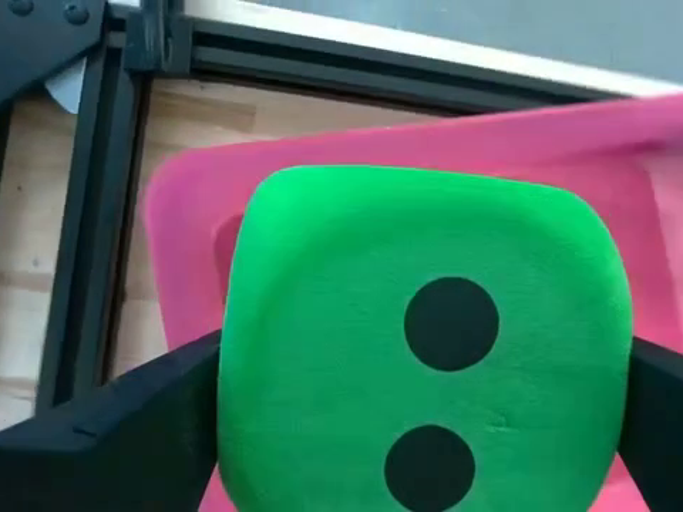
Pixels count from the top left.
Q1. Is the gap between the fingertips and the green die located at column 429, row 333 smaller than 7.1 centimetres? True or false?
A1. True

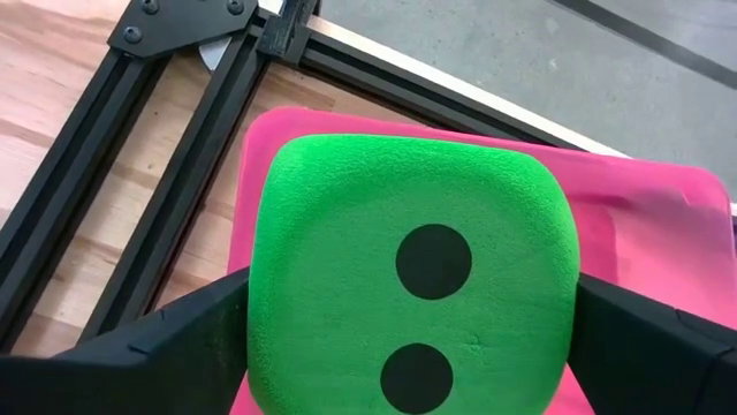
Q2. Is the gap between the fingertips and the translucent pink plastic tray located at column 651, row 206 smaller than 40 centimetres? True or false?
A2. True

